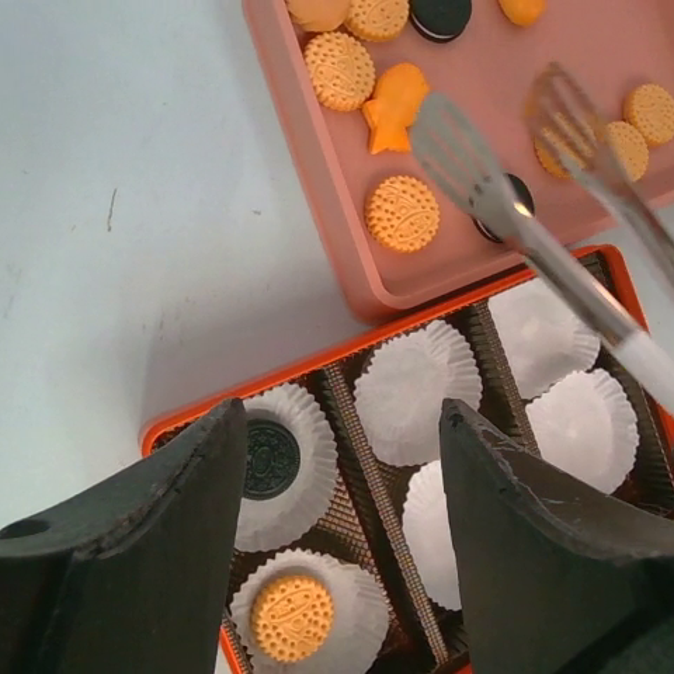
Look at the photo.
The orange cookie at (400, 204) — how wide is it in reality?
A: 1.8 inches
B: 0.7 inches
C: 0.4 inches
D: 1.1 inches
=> A
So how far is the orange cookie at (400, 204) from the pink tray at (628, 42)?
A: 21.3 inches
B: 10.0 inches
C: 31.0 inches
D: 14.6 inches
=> B
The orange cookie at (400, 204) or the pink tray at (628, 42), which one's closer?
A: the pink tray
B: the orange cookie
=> B
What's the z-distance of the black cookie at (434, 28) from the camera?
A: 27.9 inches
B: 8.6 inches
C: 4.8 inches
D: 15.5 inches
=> D
